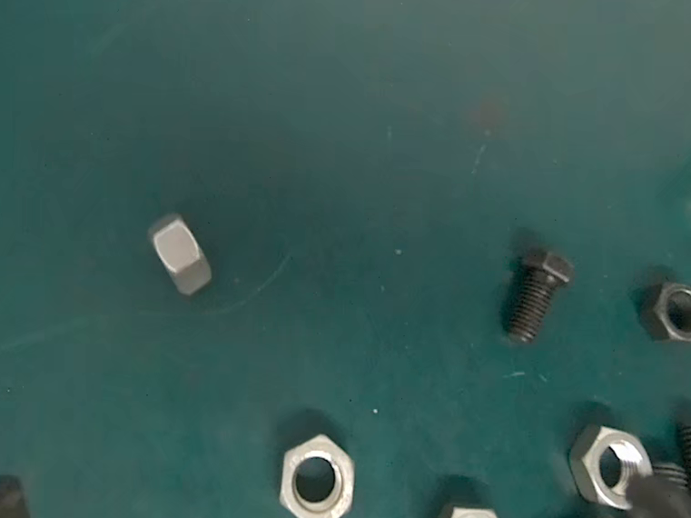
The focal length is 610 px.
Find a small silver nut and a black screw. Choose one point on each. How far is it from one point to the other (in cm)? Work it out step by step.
Small silver nut: at (604, 443), depth ≈ 21.2 cm
Black screw: at (544, 275), depth ≈ 22.7 cm
Gap across the image ≈ 5.4 cm
Depth gap = 22.7 - 21.2 = 1.5 cm
Straight-line distance = √(gap across the image² + depth gap²) = √(5.4² + 1.5²) = 5.6 cm
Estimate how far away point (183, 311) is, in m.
0.22
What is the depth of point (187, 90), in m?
0.25
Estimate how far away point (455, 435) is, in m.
0.22
